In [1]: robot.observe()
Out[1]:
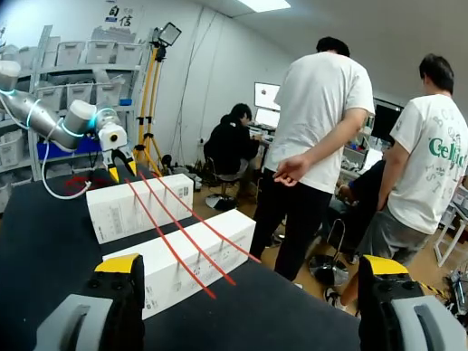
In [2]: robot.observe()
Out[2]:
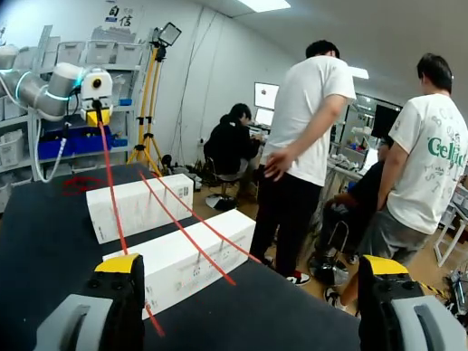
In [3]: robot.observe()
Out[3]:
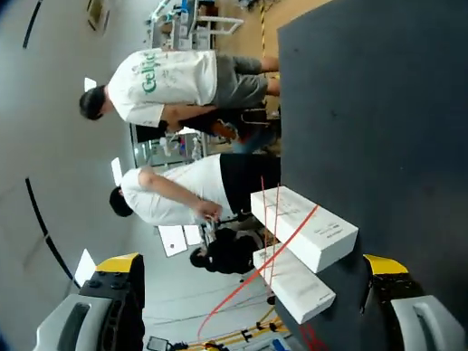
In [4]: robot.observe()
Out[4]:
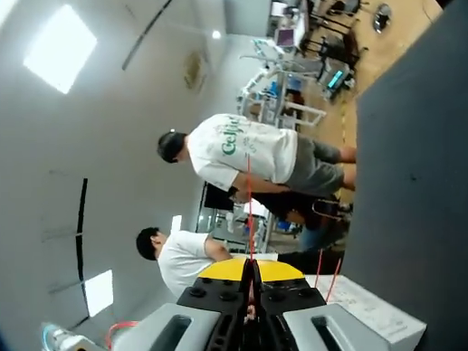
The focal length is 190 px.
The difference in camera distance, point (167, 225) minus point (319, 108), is 4 ft.
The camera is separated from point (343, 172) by 3 ft.
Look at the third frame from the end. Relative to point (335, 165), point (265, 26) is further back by 4 ft.
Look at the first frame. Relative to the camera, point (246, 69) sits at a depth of 10 ft.
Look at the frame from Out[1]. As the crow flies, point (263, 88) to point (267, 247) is 7 ft.
